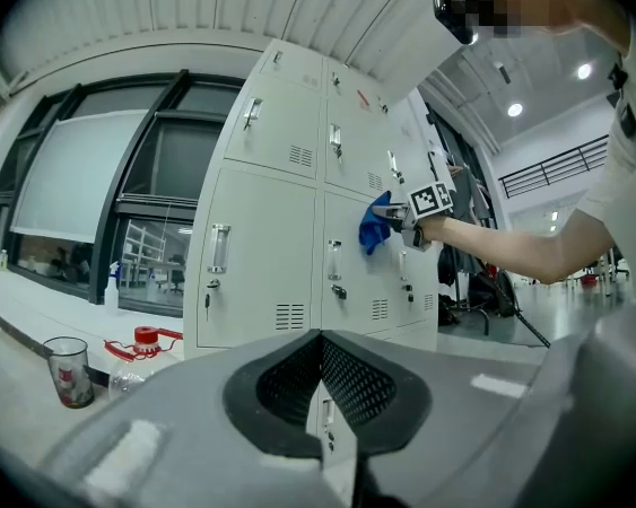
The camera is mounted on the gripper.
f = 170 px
[request] How far into the scene is the lockers near <280, 245>, counting from the camera? Roughly is fine. Say it as you would aloud.
[reply] forty centimetres
[request] Guess how far the blue cloth near <377, 220> is from the lens. Roughly is fine. Say it as you would aloud.
[reply] forty-five centimetres
[request] I need to know which of the spot at pixel <407, 352> and the spot at pixel <464, 211> is farther from the camera.
[reply] the spot at pixel <464, 211>
[request] What depth does the camera see the spot at pixel <176, 296> at? Roughly is fine. Say it as you would aloud.
[reply] eighty-nine centimetres
[request] I'd like the distance from the camera to the spot at pixel <270, 157>. Roughly is fine. Say it as you would aloud.
[reply] forty-two centimetres
[request] Check whether the spot at pixel <349, 227> lies at a greater depth than the spot at pixel <192, 167>.
[reply] no
